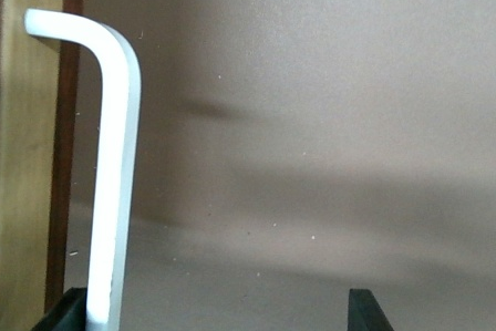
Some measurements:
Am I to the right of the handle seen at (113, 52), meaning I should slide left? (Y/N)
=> Y
